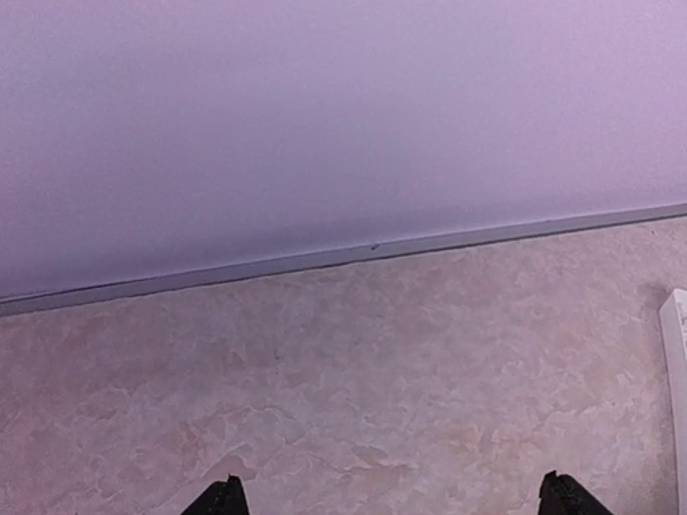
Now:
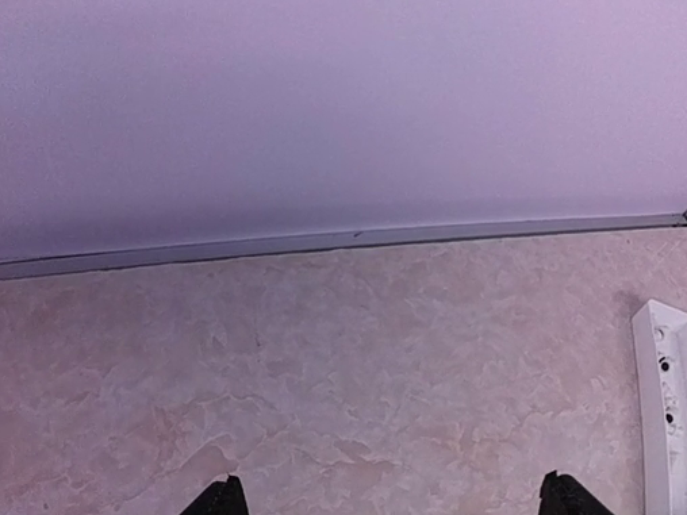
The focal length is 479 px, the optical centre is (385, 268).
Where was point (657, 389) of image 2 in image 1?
[686, 380]
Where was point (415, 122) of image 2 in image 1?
[416, 132]
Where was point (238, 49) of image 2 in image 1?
[233, 79]
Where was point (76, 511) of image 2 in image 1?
out of view
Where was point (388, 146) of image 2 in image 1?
[392, 158]
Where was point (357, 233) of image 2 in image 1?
[374, 246]
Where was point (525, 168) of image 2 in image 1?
[536, 167]
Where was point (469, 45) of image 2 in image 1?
[457, 50]
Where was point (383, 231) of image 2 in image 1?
[399, 243]
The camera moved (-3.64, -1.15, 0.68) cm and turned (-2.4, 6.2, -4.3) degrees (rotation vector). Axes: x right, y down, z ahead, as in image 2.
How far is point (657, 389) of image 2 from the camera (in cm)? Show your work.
Same point in image 1: (686, 380)
Lens distortion: too large to triangulate
Depth by eye ≈ 42.9 cm
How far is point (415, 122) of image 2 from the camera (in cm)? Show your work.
Same point in image 1: (416, 132)
Lens distortion: small
With the camera's turn undone = (416, 132) rotated by (2.4, -6.2, 4.3) degrees = (375, 111)
Disparity in x = 375 − 415 = -40 px
Pixels from centre = 375 − 385 = -10 px
Depth = (focal length × move right − pixels from centre × move ahead) ÷ disparity = (479 × (-3.64) − (-10) × 0.68) ÷ (-40) = (-1743.56 − (-6.8)) ÷ (-40) = -1736.76 ÷ (-40) = 43.4 cm
